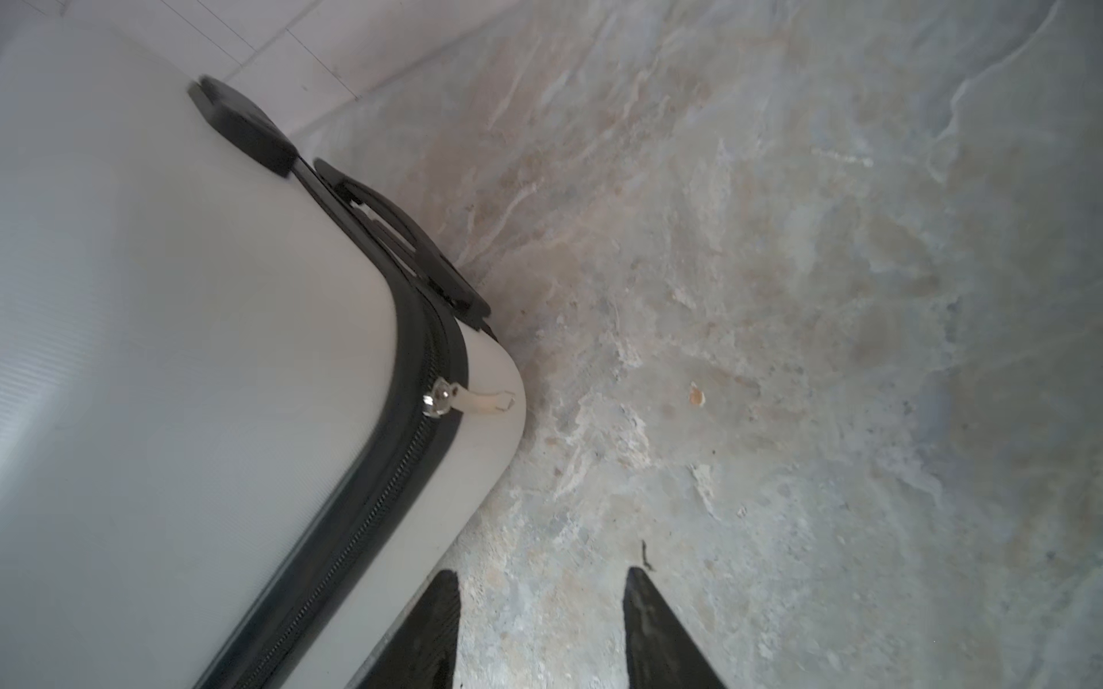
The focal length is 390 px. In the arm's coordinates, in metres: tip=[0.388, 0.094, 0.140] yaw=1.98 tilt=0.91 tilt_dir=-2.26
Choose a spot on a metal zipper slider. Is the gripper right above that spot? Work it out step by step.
Metal zipper slider: at (450, 395)
Where the gripper would land: (651, 546)
Error right in the picture ~ -0.042 m
Error up in the picture ~ 0.055 m
Picture right, in the arm's axes = (cos(yaw), sin(yaw)) = (cos(1.98), sin(1.98)) = (-0.398, 0.917)
Picture up, in the arm's axes = (-sin(yaw), cos(yaw)) = (-0.917, -0.398)
Move = error right * picture right + error up * picture up = -0.042 * (-0.398, 0.917) + 0.055 * (-0.917, -0.398) = (-0.034, -0.060) m
New position = tip + move = (0.388, 0.094) + (-0.034, -0.060) = (0.354, 0.034) m
Distance to move = sqrt((-0.034)**2 + (-0.060)**2) = 0.069 m
Lined up (within 0.02 m)? 0.069 >= 0.02, so no
